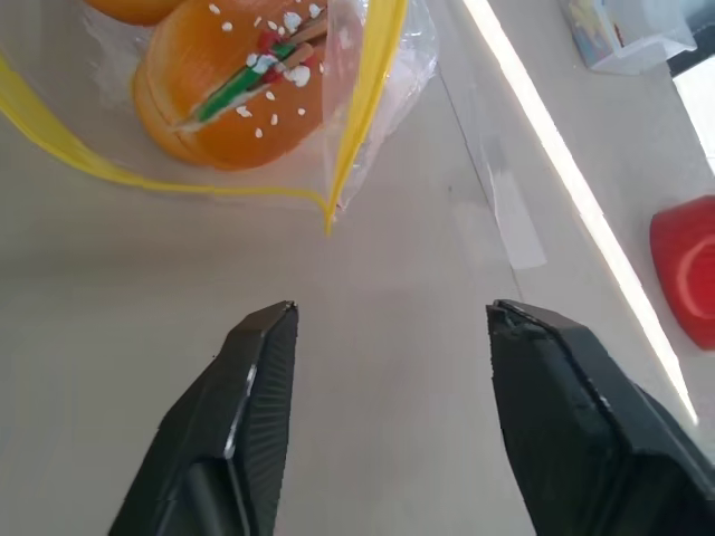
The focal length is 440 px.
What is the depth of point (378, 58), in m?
0.103
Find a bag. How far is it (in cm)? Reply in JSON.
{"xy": [70, 58], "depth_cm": 12.1}
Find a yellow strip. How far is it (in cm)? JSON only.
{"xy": [371, 61], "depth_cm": 10.4}
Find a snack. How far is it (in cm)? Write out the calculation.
Position in the image: (229, 77)
Edges: (134, 84), (321, 84)
Apparent size = 321 - 134 = 187 px
Real size ≈ 4.9 cm
Depth = focal length * real size / apparent size = 440 * 4.9 / 187 = 11.5 cm
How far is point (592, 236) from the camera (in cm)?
26.9
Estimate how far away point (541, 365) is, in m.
0.071
